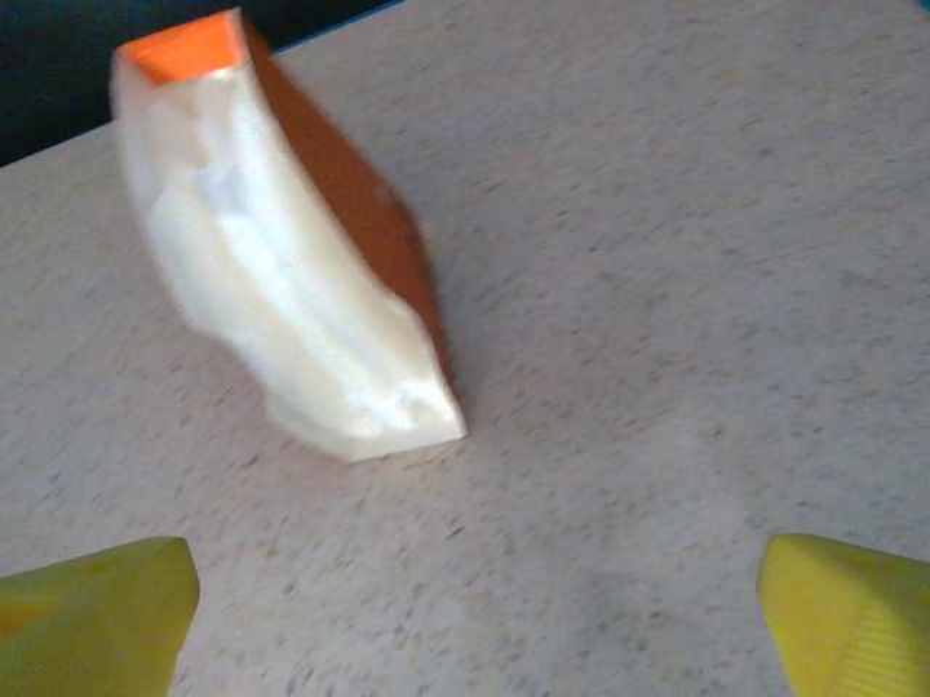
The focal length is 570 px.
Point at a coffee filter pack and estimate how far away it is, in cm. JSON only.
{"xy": [291, 278], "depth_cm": 17.7}
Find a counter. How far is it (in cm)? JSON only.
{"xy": [698, 291], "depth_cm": 25.4}
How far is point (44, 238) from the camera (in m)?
0.359
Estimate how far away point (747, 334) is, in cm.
24.1
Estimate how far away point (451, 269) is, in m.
0.286
